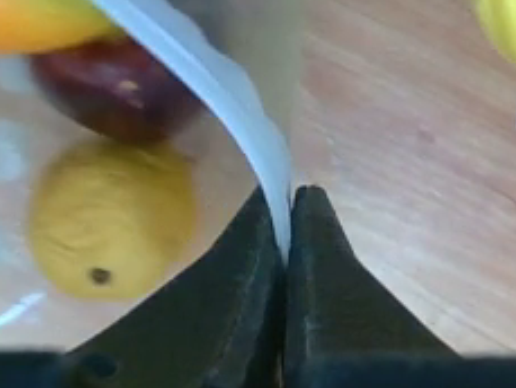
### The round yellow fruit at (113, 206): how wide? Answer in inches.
approximately 2.3 inches

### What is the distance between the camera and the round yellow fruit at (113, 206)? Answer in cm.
approximately 30.1 centimeters

